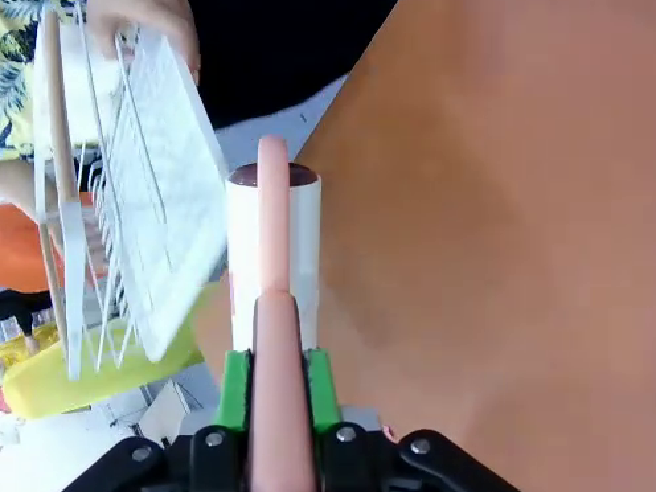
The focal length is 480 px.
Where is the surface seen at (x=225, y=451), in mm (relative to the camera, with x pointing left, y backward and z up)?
(22, -96, -45)

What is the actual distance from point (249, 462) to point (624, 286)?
35.1 cm

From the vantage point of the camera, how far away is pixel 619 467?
1.178 ft

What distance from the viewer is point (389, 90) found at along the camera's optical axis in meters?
0.48

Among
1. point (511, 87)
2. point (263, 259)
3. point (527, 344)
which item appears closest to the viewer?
point (263, 259)

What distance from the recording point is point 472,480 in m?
0.09

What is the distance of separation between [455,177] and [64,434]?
5068 millimetres

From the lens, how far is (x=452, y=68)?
41.5 cm

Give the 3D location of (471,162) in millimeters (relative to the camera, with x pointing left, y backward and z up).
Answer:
(-133, -430, 78)

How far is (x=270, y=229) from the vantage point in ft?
0.57

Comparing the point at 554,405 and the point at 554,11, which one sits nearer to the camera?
the point at 554,11

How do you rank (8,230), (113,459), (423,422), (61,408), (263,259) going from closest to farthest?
(113,459), (263,259), (423,422), (8,230), (61,408)

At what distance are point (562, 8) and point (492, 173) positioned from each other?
0.16 metres

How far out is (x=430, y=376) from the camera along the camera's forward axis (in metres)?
0.54

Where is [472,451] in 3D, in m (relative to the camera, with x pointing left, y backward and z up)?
(-0.171, -0.509, -0.237)

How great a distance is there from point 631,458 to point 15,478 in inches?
197.39

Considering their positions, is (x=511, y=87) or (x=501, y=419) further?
(x=501, y=419)

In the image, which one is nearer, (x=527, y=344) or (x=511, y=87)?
(x=511, y=87)

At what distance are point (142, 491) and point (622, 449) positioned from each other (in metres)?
0.43

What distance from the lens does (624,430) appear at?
353 millimetres

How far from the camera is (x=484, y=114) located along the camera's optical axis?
0.41 metres

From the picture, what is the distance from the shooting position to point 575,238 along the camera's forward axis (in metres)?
0.37

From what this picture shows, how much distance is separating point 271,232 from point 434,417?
1.494 feet
